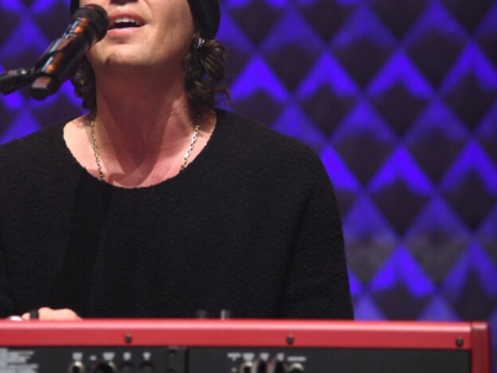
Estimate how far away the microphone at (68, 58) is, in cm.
485.2
